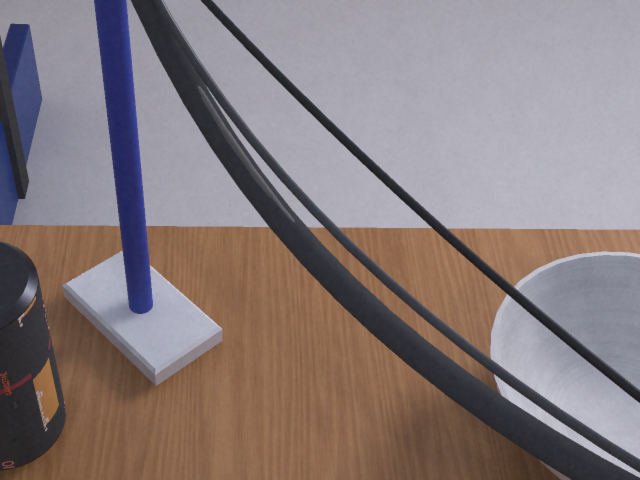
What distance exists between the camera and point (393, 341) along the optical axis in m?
0.41

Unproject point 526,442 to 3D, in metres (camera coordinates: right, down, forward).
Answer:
(0.079, 0.078, 0.374)

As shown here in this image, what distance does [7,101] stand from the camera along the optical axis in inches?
73.23

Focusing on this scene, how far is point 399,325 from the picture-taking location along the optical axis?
411 mm

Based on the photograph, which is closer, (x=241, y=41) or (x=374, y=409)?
(x=241, y=41)

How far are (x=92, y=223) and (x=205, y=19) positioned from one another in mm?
791

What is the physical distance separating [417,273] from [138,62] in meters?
1.85

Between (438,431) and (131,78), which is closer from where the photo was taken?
(131,78)

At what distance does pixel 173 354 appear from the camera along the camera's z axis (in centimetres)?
58.4

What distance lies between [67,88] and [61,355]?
180.6cm

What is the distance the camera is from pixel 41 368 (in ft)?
1.65

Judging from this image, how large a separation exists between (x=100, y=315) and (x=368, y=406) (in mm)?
174

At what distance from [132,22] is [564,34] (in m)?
1.14

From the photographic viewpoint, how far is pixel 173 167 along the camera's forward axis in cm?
212.3

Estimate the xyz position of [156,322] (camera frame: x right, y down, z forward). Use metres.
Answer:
(-0.101, 0.051, 0.600)

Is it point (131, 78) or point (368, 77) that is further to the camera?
point (368, 77)

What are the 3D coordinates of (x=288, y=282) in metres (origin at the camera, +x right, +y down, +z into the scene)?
(-0.021, 0.028, 0.651)

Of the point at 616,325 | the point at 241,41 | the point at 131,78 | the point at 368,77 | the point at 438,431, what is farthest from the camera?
the point at 368,77

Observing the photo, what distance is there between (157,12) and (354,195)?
65.92 inches

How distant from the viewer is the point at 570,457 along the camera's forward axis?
363 mm

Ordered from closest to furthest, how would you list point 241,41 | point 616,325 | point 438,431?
point 241,41 < point 438,431 < point 616,325

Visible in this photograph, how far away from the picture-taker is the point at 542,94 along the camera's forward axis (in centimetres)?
240.1

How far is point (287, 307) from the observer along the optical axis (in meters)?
0.64
